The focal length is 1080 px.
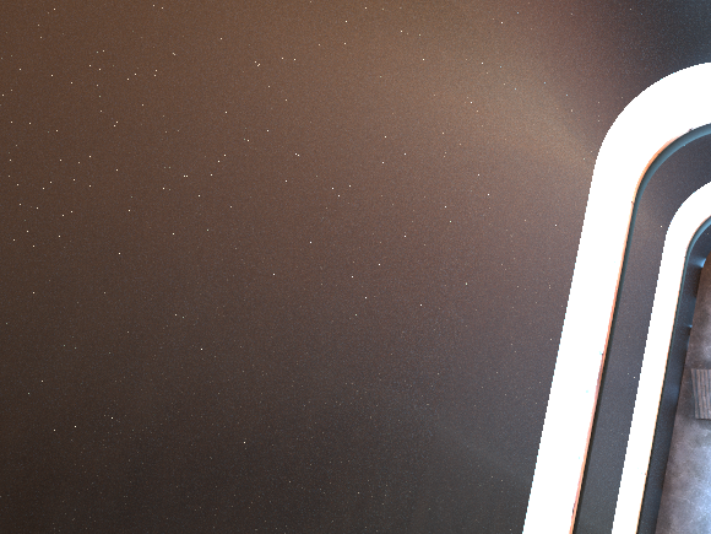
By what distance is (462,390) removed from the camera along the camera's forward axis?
140 inches

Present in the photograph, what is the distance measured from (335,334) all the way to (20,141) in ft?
4.01

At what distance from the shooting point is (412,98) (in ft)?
8.59

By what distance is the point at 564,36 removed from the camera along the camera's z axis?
3.65 meters

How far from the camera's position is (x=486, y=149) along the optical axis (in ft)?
10.7

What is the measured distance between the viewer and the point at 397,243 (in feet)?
8.98

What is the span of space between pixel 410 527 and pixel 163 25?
6.90ft

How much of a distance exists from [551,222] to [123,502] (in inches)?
109

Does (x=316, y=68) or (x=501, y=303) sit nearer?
(x=316, y=68)

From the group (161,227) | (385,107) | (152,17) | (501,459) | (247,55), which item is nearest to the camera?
(152,17)

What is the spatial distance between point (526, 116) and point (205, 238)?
2.01 m

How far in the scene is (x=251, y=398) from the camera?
2.17 m

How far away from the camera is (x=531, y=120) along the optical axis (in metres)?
3.70

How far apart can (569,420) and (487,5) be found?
145 inches

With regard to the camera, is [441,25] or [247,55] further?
[441,25]

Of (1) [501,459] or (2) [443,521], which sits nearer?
(2) [443,521]

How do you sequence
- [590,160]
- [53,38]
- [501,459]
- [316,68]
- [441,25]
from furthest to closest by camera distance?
[590,160]
[501,459]
[441,25]
[316,68]
[53,38]

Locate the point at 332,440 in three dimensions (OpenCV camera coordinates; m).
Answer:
(-0.05, 0.39, 2.61)

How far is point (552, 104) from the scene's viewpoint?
3.91m

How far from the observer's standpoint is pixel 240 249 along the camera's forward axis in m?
1.99

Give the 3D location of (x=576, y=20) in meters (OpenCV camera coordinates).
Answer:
(0.76, -0.84, 3.63)

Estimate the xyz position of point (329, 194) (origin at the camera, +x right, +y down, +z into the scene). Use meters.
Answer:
(-0.06, -0.15, 2.29)

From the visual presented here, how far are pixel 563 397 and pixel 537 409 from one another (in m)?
1.59
